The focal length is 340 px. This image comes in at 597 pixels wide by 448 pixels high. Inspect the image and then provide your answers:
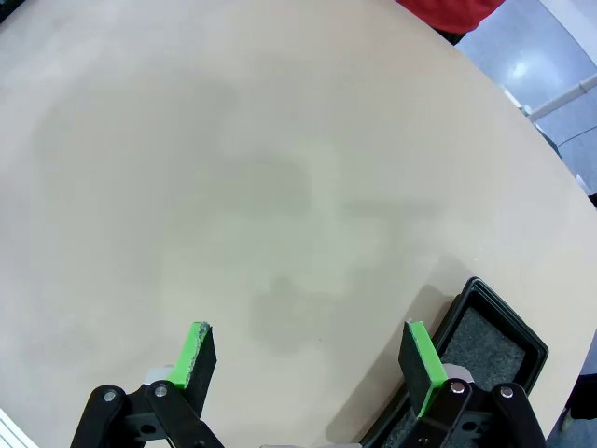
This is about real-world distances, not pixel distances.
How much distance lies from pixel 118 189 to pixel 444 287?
0.28 m

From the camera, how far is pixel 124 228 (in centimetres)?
23.6

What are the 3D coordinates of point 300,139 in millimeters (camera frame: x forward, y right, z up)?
(270, 1, 75)

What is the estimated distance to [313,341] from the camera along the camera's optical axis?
0.25m

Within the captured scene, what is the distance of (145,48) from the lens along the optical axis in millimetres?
260

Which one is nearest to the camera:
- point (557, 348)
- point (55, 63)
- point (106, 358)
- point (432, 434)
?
point (432, 434)

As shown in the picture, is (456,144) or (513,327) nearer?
(513,327)

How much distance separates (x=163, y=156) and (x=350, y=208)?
15.6 centimetres

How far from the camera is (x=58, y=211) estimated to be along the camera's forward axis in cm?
22.7

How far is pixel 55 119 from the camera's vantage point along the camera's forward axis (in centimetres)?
23.6

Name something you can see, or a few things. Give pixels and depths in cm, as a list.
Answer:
- shallow black tray (498,347): 25.8 cm

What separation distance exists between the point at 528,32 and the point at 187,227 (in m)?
1.90

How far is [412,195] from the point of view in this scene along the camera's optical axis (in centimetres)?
27.9

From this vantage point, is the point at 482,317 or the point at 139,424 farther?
the point at 482,317

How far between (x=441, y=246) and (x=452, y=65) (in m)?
0.21

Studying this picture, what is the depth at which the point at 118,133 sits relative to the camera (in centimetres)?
24.5

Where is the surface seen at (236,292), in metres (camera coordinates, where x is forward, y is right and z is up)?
(0.243, -0.047, -0.046)

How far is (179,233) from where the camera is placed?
243 millimetres
